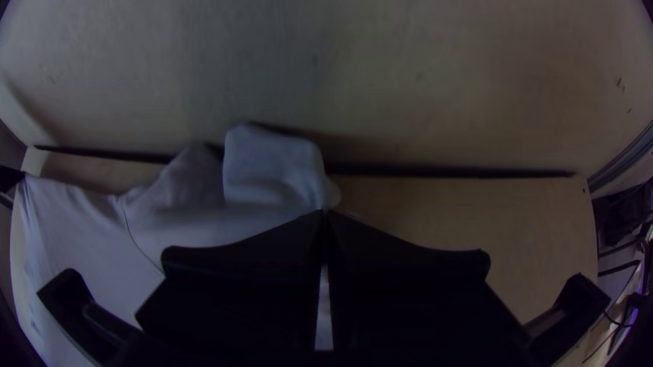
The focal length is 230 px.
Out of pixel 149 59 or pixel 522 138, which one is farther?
pixel 522 138

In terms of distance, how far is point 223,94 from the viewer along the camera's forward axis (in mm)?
129

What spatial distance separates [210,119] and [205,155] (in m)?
0.031

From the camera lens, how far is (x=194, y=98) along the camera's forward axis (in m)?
0.132

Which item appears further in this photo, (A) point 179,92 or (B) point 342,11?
(A) point 179,92

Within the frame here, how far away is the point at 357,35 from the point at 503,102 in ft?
0.326

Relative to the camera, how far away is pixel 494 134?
0.452 feet

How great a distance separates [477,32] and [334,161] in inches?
5.48

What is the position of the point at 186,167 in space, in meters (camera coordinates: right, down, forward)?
(-0.107, 0.010, 0.156)

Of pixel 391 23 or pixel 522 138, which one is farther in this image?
pixel 522 138

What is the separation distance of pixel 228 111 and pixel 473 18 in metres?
0.148

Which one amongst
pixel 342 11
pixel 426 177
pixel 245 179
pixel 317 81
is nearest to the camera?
pixel 342 11

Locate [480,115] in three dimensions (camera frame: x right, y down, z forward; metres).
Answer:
(0.099, -0.025, 0.124)

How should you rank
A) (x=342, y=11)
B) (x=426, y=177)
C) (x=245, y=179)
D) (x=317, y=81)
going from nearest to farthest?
(x=342, y=11)
(x=317, y=81)
(x=245, y=179)
(x=426, y=177)

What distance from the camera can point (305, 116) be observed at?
14.2cm

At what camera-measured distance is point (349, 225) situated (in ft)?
0.249

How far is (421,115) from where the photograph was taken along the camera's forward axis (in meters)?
0.132

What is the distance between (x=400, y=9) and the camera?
77 millimetres

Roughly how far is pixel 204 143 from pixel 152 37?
0.097 m

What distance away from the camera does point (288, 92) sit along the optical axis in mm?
126

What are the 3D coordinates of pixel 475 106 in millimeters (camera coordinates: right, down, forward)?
(90, -29, 118)

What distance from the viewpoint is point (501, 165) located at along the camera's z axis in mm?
172

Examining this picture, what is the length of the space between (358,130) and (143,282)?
0.215 meters
